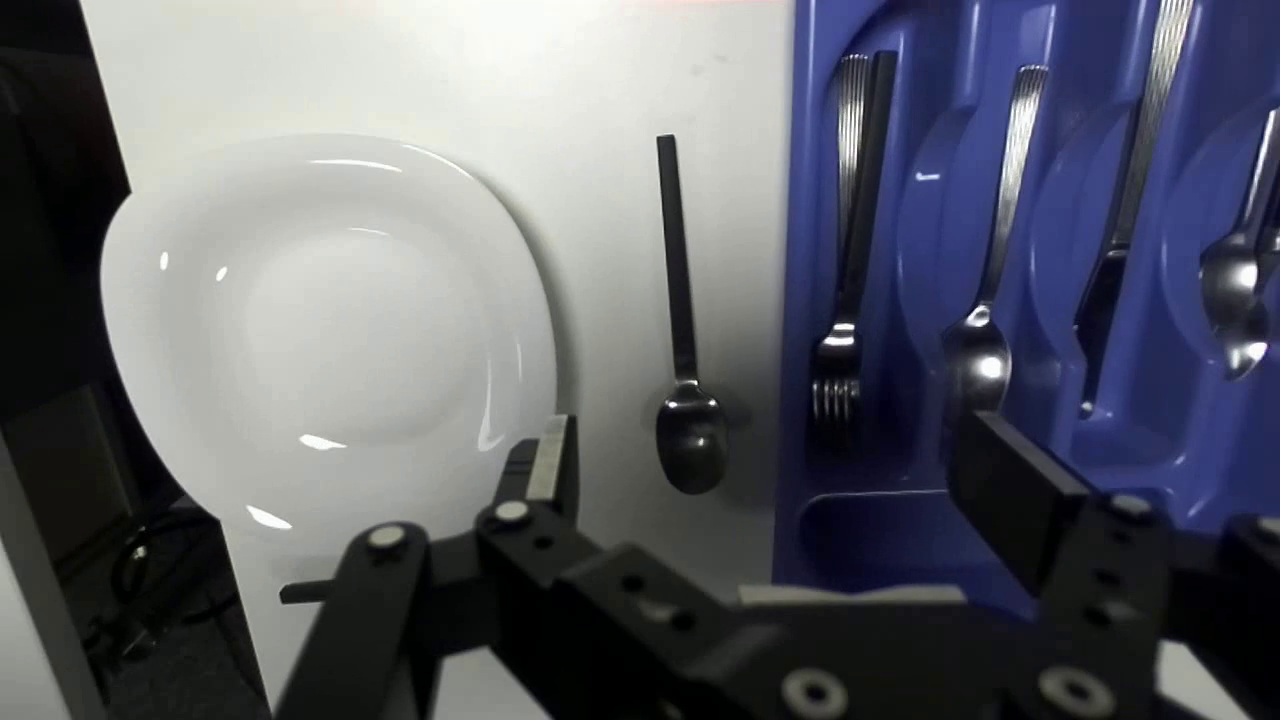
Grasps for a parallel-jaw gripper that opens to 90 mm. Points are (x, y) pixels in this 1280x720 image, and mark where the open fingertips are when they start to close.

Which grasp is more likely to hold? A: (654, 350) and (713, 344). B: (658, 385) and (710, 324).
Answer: A

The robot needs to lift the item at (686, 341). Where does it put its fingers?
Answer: [[643, 357], [724, 352]]

